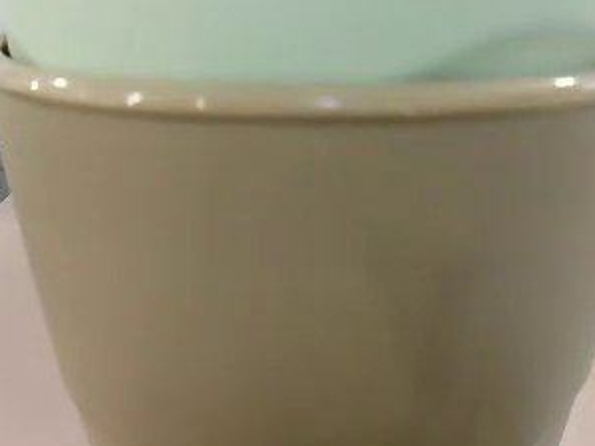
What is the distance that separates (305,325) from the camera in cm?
6.1

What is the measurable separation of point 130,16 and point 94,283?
0.082 feet

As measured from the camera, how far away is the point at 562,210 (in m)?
0.061

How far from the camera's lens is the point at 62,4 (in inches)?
2.27

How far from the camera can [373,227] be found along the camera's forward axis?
0.187 ft

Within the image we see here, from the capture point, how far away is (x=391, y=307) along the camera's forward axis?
0.061 meters

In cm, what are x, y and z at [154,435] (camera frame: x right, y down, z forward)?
(-1.5, 2.2, 7.3)

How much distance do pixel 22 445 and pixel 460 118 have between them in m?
0.425

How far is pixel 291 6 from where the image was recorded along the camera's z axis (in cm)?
5.3

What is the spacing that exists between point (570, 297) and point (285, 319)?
29 mm

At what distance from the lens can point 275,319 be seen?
2.41 inches

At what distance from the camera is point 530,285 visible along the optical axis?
0.064 meters

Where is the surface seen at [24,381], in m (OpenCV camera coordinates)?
(-0.189, 0.111, 0.471)

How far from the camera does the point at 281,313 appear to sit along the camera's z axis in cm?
6.1

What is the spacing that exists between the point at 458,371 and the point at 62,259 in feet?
0.129

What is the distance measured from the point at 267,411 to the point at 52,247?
26 mm

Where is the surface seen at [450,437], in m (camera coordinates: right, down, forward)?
(0.016, 0.022, 0.070)
